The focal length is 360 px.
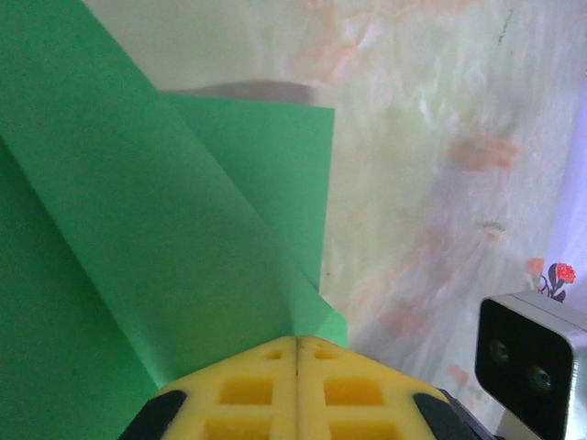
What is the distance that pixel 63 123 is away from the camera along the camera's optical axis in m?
0.06

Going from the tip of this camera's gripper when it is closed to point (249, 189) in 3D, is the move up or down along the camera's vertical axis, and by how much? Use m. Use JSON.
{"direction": "up", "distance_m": 0.037}

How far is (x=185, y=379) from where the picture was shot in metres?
0.07

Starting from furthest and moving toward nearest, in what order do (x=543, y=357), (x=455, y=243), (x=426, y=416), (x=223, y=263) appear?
1. (x=455, y=243)
2. (x=543, y=357)
3. (x=223, y=263)
4. (x=426, y=416)

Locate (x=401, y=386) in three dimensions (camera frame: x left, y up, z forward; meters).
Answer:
(-0.020, -0.031, 0.066)

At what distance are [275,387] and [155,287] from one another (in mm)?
30

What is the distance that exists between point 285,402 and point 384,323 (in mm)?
111

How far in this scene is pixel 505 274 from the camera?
0.33 m

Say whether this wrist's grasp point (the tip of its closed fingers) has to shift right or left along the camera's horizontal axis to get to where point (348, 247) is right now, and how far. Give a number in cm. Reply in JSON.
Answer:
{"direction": "right", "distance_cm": 1.9}

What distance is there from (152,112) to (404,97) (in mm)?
104

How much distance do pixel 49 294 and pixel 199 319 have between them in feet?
0.09

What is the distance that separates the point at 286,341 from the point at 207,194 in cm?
3.9

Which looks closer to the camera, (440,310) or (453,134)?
(453,134)

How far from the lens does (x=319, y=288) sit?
120 mm

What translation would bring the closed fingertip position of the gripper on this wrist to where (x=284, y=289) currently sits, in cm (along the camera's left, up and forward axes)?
(0.3, 1.1, 0.1)

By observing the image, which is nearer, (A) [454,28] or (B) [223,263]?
(B) [223,263]

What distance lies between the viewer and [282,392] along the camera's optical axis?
0.06 m

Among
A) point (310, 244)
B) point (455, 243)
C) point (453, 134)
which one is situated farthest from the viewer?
point (455, 243)

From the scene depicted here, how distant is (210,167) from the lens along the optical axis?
2.88 inches

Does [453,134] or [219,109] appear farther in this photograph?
[453,134]

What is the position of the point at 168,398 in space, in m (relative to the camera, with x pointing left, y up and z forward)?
(0.022, -0.031, 0.062)

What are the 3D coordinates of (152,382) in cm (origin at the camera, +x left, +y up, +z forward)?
(3.1, -3.6, 8.0)

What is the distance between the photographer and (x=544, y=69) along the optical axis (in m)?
0.29

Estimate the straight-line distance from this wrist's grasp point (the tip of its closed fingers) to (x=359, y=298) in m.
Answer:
0.05

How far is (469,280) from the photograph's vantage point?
0.25m

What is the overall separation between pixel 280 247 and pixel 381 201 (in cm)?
6.1

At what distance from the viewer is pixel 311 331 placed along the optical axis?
10.6 cm
